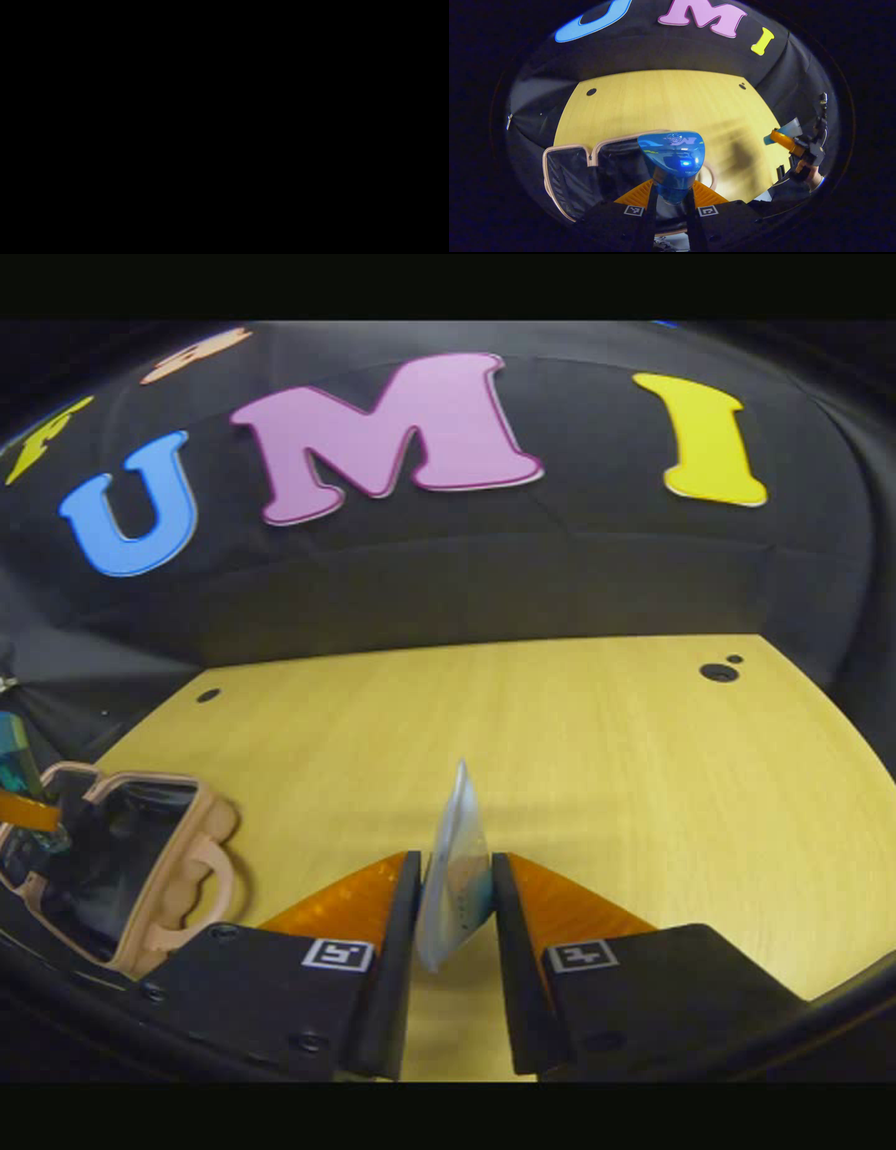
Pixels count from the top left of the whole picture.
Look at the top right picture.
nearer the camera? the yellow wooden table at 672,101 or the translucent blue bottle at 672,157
the translucent blue bottle
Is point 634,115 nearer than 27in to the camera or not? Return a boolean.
true
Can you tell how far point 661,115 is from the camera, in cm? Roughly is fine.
38cm
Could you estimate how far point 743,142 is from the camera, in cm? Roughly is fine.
38cm
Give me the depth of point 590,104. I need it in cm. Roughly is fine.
35cm
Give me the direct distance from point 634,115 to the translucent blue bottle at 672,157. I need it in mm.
334mm
